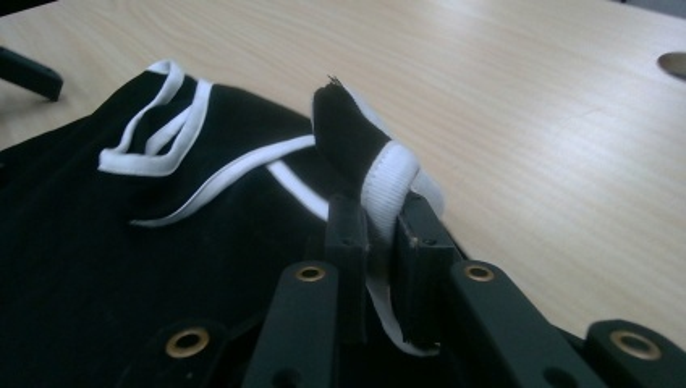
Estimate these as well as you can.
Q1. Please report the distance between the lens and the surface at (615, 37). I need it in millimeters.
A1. about 294 mm

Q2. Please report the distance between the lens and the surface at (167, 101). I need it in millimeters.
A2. about 238 mm

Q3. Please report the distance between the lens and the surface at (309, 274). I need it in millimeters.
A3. about 74 mm

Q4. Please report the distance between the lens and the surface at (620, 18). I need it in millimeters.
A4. about 314 mm

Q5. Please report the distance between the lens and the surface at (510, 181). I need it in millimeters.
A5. about 203 mm

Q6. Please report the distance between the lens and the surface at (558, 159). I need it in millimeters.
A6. about 212 mm

